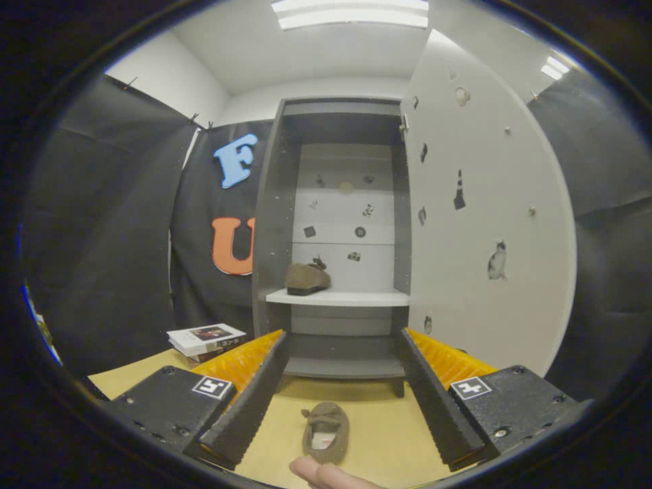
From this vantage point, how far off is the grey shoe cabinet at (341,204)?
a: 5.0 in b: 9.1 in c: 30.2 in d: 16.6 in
c
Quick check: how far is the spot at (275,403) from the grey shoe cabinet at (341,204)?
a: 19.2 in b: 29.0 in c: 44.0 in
b
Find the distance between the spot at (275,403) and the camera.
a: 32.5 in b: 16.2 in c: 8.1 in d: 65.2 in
b
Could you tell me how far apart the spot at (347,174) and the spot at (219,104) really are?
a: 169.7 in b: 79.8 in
b
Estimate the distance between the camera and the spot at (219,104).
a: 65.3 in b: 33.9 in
a
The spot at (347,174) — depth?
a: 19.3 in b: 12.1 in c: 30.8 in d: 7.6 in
c
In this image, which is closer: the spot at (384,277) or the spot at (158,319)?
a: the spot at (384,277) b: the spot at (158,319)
a
